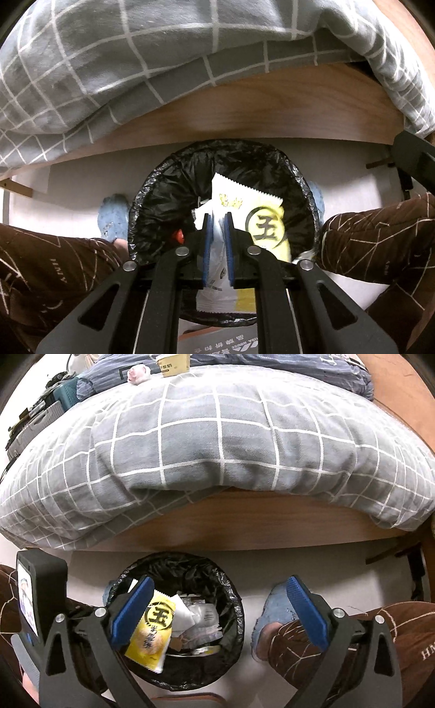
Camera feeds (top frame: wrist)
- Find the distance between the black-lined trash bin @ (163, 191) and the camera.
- 24.4 centimetres
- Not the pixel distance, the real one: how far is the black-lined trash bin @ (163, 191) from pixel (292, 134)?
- 22.1 centimetres
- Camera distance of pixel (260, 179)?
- 28.7 centimetres
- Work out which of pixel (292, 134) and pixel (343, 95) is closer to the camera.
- pixel (343, 95)
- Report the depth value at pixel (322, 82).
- 13.6 centimetres
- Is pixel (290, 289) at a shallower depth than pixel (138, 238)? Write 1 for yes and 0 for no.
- 1
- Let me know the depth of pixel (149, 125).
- 18.7 centimetres
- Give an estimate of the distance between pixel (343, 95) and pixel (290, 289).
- 21.9 centimetres
